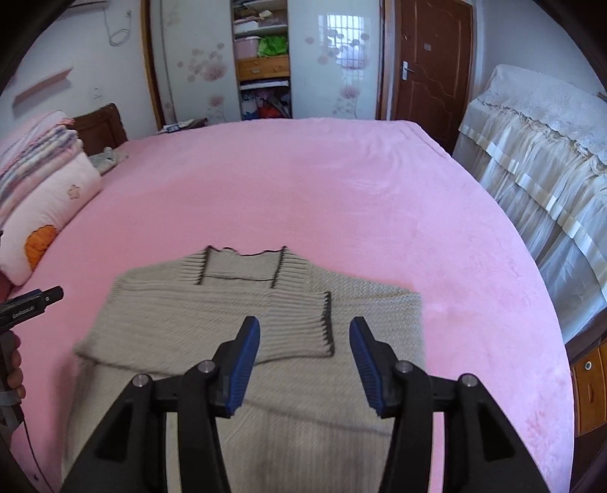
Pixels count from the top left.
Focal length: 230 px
How far does the camera sit from point [479, 261]?
=> Its depth is about 334mm.
the depth at the sweater at [190, 322]?
=> Its depth is about 280mm.
Find the distance between point [353, 131] and the camera.
=> About 868mm.
